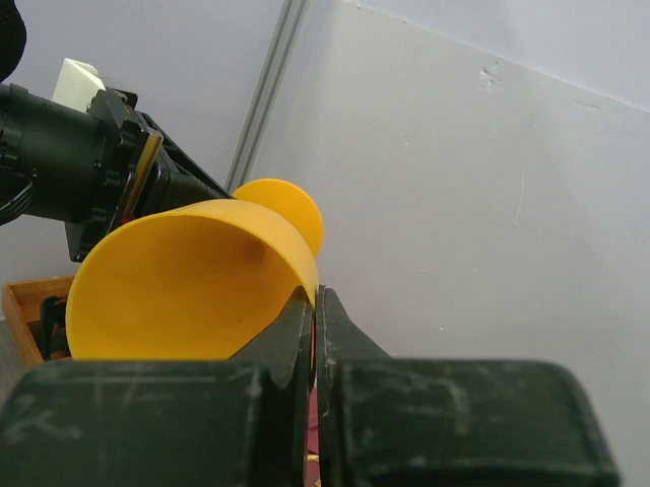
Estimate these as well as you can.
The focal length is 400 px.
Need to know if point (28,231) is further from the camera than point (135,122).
yes
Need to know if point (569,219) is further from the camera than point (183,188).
yes
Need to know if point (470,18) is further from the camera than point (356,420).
yes
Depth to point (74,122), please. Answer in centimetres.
18 centimetres
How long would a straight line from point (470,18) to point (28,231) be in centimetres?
69 centimetres
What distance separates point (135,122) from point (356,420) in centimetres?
18 centimetres
